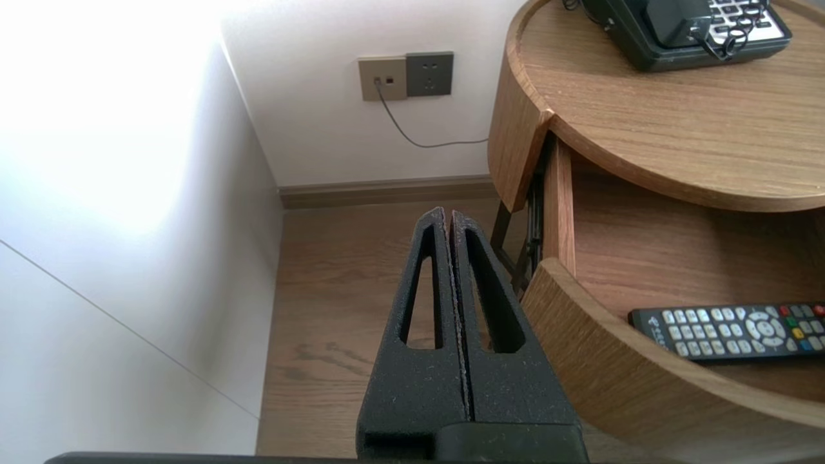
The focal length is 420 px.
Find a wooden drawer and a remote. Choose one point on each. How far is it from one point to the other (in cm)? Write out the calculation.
Wooden drawer: pixel (646, 250), depth ≈ 42.9 cm
Remote: pixel (735, 332), depth ≈ 36.2 cm
Difference in the image plane ≈ 8.0 cm
Depth difference = 42.9 − 36.2 = 6.7 cm
Straight-line distance = √(difference in the image plane² + depth difference²) = √(8.0² + 6.7²) = 10.4 cm
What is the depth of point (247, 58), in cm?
72.7
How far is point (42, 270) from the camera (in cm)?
33.1
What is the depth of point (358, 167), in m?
0.958
